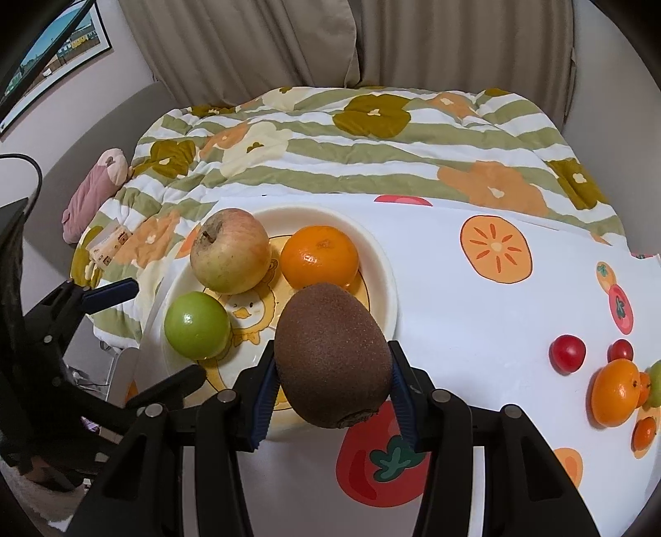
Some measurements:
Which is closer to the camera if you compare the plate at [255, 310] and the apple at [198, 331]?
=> The apple
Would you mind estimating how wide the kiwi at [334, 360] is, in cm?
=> 4.6 cm
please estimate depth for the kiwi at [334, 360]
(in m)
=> 0.091 m
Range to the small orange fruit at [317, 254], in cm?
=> 17.5 cm
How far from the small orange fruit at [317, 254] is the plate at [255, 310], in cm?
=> 7.9 cm
